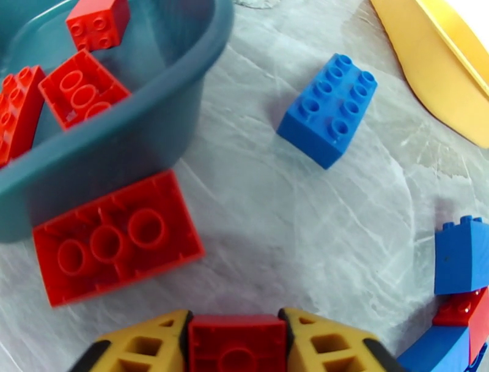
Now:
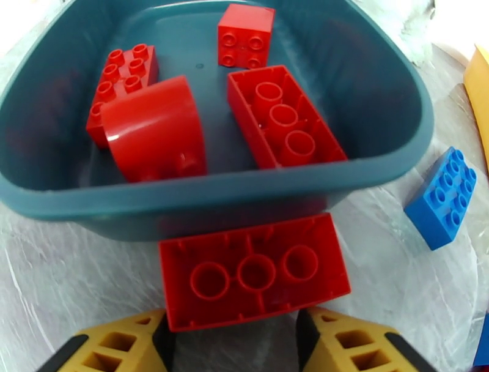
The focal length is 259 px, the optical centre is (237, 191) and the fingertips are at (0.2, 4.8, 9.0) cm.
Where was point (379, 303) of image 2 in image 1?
[259, 241]
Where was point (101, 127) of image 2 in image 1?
out of view
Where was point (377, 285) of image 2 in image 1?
[252, 220]
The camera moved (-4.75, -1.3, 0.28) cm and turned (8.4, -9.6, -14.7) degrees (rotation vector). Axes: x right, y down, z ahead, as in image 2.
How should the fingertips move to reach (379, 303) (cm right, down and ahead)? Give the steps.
Match in image 1: (259, 241)
Lens distortion: too large to triangulate
Depth ≈ 9.8 cm
Right of the camera ≈ 6.7 cm
Down from the camera ≈ 5.3 cm
From the fingertips = (right, down, depth) - fingertips = (6.7, 5.3, 9.8) - (0.2, 4.8, 9.0) = (6.5, 0.5, 0.8) cm
Is that point where the fingertips would close? no
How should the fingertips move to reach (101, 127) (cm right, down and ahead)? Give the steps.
Match in image 1: out of view, so can't triangulate
Depth ≈ 10.6 cm
Right of the camera ≈ -6.4 cm
Down from the camera ≈ -3.0 cm
From the fingertips = (right, down, depth) - fingertips = (-6.4, -3.0, 10.6) - (0.2, 4.8, 9.0) = (-6.6, -7.8, 1.6) cm
Is that point where the fingertips would close? no
